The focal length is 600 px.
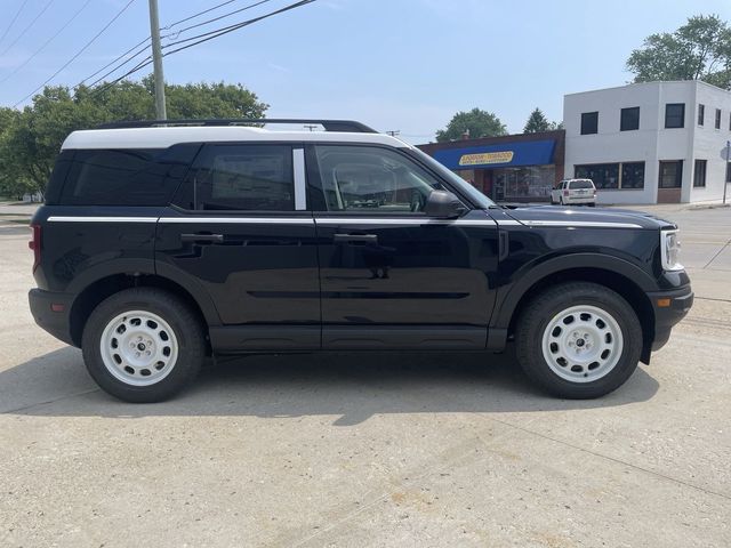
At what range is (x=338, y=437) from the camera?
3715 millimetres

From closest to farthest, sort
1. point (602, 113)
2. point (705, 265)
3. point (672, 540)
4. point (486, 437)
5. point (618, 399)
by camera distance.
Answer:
point (672, 540), point (486, 437), point (618, 399), point (705, 265), point (602, 113)

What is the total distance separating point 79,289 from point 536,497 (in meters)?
3.32

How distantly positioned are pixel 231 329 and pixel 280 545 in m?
1.91

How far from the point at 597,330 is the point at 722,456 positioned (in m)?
1.13

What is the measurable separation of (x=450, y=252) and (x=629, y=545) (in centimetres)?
213

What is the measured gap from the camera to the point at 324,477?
3232 millimetres

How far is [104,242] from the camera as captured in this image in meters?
4.21

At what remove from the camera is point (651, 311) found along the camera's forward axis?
13.9ft

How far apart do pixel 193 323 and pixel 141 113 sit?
25.6m

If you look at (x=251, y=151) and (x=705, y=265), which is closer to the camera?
(x=251, y=151)

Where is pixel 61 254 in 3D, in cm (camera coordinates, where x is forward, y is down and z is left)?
(425, -14, 217)

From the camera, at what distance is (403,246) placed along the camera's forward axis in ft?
13.6

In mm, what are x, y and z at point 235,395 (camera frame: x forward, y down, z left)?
(4508, 919, 979)

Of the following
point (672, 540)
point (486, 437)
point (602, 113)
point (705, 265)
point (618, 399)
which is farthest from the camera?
point (602, 113)

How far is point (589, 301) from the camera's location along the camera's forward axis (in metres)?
4.21

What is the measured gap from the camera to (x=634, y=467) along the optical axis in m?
3.29

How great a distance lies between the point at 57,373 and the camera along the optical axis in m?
5.09

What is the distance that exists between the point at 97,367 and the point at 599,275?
370 centimetres

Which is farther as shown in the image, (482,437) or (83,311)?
(83,311)

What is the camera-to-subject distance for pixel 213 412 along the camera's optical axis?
13.7 feet

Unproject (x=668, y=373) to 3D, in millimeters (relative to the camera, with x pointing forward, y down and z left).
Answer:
(4867, 815, -2474)

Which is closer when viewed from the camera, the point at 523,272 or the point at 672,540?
the point at 672,540
